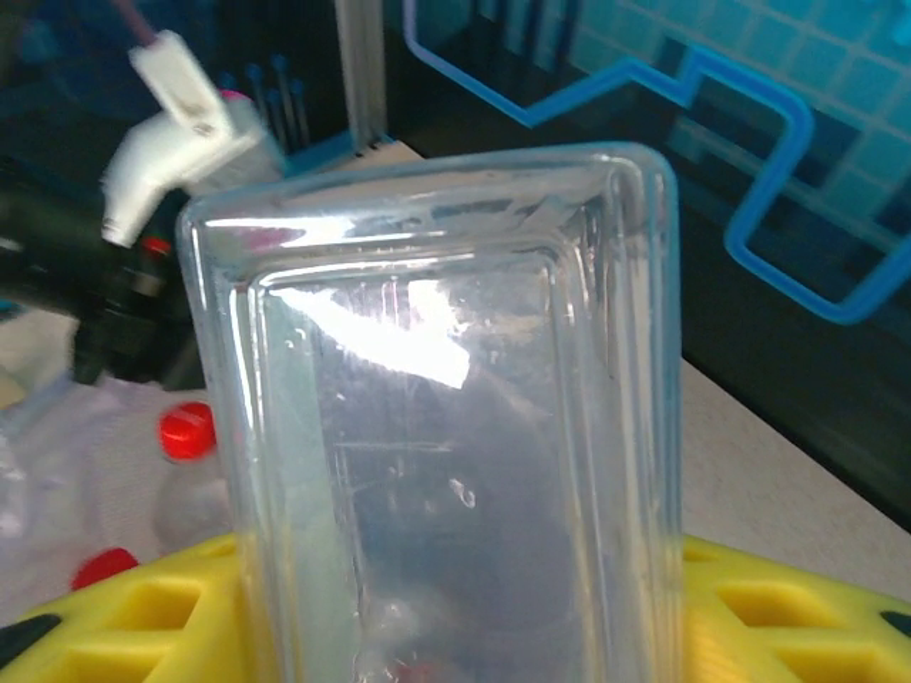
Depth-wise, along the approach, the red cap near column 188, row 426 lies in front of the fingers by 17cm.
The off-center distance of the bottle near column 191, row 505 from the gripper centerline is 15cm to the left.
Aligning the TCP with the red cap near column 188, row 426 requires a shift to the left.
The forward distance from the fingertips along the tool axis to the bottle near column 191, row 505 is 17cm.
